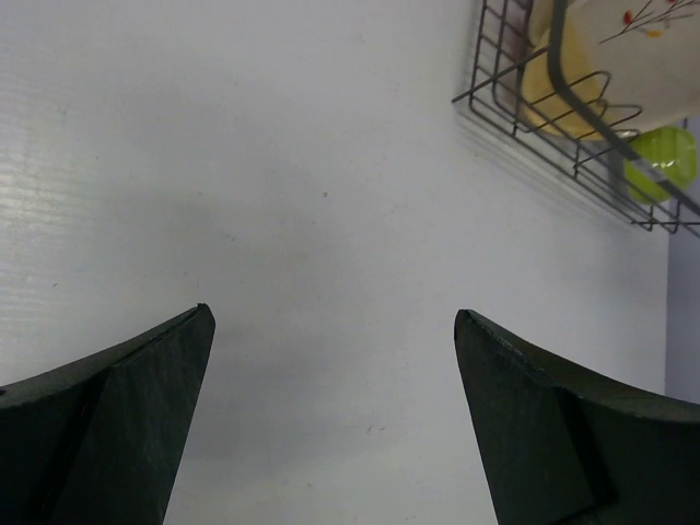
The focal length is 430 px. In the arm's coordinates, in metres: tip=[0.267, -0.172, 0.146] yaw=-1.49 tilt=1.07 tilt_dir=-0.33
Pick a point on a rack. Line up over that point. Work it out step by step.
Rack: at (514, 108)
Where the gripper would land: (210, 303)
Offset right in the picture: about 0.295 m
Offset up in the picture: about 0.192 m
Picture right, in the arm's axes = (cos(yaw), sin(yaw)) = (cos(-1.49), sin(-1.49)) = (0.081, -0.997)
Picture up, in the arm's axes = (-sin(yaw), cos(yaw)) = (0.997, 0.081)
Move = offset right * picture right + offset up * picture up = 0.295 * (0.081, -0.997) + 0.192 * (0.997, 0.081) = (0.215, -0.279) m
Goal = tip + move = (0.267, -0.172) + (0.215, -0.279) = (0.482, -0.451) m
Length of the move = sqrt(0.215^2 + (-0.279)^2) = 0.352 m
Lined up to begin with (within 0.02 m)? 0.352 >= 0.02, so no
